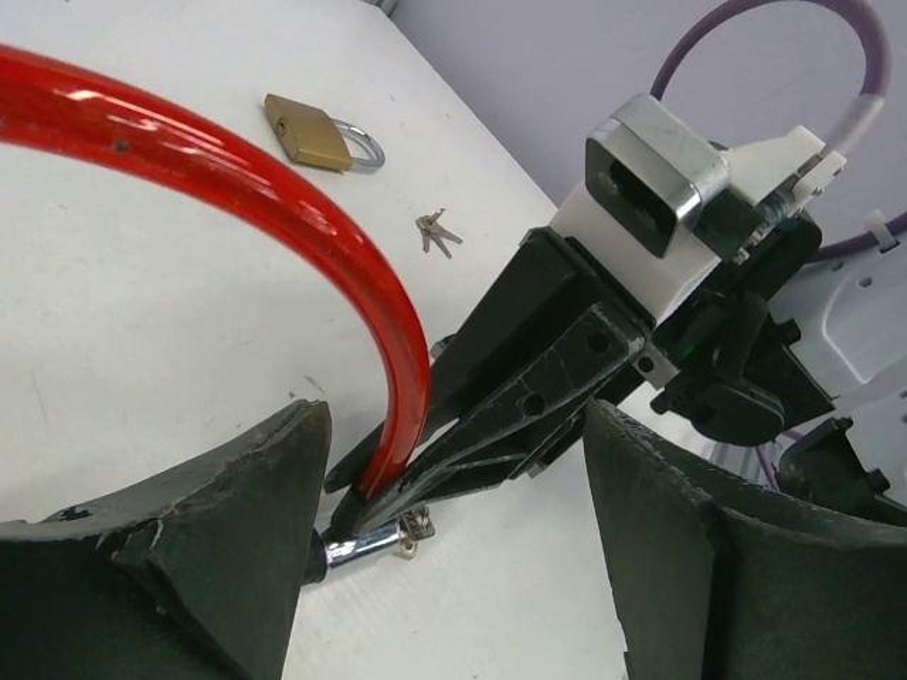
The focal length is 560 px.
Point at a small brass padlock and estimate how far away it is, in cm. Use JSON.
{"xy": [309, 135], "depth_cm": 42.1}
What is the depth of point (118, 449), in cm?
22.1
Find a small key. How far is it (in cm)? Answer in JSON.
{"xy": [432, 233], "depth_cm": 47.4}
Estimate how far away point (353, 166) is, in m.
0.466
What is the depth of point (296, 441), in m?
0.119
